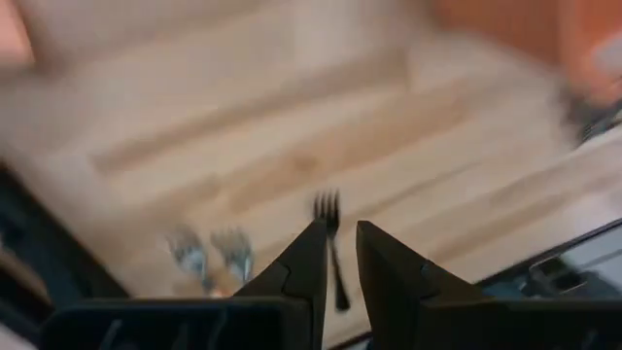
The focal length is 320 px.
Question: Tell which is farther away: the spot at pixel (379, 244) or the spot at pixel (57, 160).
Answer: The spot at pixel (57, 160)

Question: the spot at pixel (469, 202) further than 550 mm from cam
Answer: No

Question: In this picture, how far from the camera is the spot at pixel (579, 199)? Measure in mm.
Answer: Approximately 369 mm

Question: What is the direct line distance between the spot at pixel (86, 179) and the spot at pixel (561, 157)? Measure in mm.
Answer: Approximately 429 mm

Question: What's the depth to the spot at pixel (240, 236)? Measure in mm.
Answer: Approximately 268 mm

